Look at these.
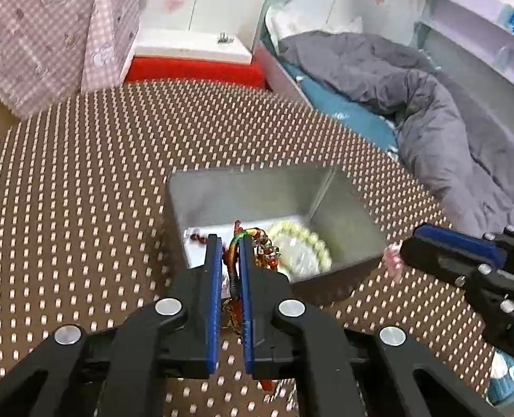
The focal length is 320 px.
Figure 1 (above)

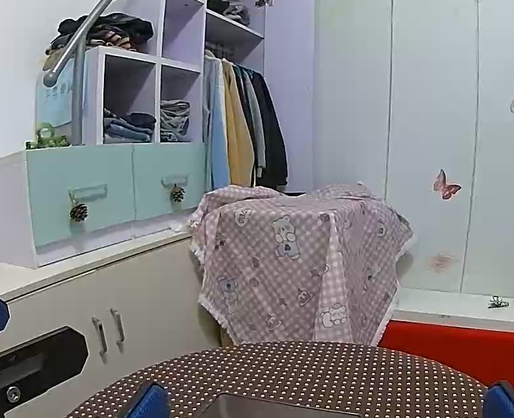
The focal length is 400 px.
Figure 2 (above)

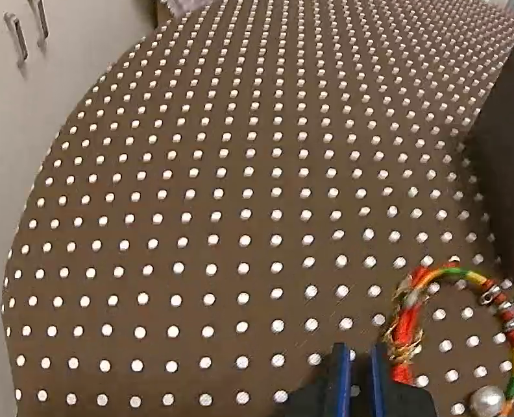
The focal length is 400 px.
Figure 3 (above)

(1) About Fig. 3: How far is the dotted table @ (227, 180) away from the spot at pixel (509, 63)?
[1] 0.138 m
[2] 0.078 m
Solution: 1
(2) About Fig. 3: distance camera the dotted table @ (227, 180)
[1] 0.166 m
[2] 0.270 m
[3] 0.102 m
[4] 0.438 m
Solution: 1
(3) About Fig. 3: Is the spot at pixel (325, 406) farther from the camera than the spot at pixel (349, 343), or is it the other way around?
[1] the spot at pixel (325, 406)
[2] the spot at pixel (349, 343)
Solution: 2
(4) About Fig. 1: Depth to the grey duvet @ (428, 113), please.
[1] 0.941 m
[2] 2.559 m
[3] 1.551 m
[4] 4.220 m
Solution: 1
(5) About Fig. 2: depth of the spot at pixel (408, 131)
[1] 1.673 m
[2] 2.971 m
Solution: 1
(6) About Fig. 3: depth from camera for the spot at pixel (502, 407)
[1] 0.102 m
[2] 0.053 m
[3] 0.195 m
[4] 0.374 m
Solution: 1
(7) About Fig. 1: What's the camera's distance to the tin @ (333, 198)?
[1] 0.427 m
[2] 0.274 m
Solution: 2
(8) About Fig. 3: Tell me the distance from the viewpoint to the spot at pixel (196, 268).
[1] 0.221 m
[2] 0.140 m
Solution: 2
